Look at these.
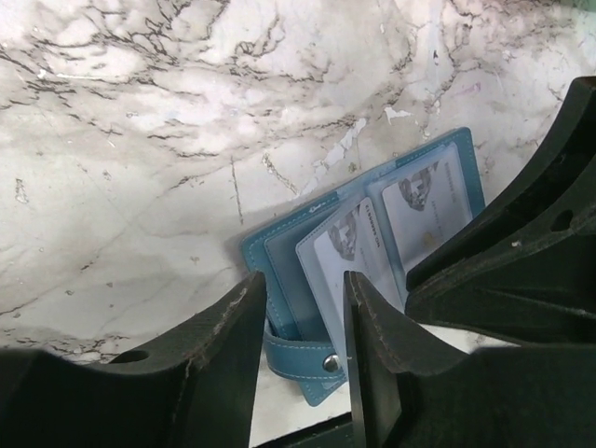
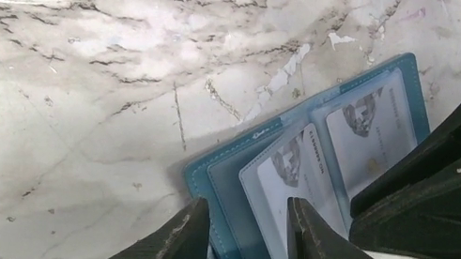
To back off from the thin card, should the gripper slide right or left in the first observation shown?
Left.
